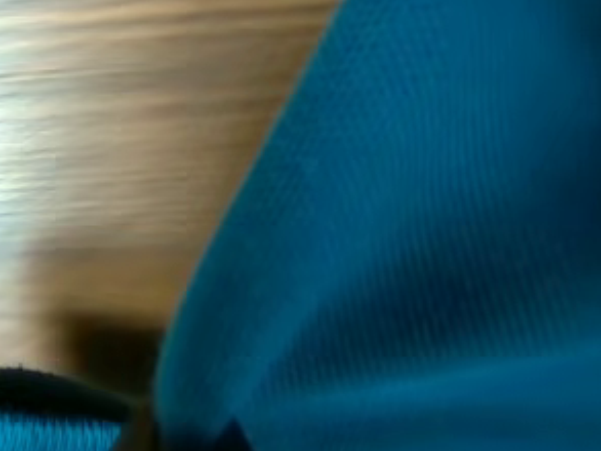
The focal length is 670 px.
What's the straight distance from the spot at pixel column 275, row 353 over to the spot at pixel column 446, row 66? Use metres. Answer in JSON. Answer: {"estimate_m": 0.046}
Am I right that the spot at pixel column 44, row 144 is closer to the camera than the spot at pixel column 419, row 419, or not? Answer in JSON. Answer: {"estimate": true}
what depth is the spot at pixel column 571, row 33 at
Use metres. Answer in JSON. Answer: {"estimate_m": 0.081}
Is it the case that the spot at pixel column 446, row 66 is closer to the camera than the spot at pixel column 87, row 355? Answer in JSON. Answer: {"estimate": true}
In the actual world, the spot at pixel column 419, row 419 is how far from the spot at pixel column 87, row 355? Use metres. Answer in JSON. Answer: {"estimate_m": 0.056}
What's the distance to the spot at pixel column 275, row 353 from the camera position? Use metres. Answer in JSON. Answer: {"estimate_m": 0.098}
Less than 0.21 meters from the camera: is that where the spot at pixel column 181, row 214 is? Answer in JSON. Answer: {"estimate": true}
